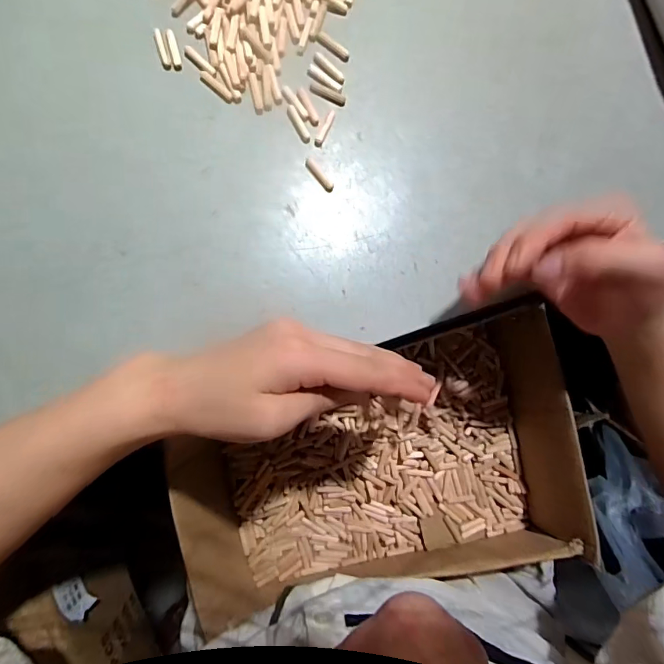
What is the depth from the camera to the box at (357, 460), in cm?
44.6
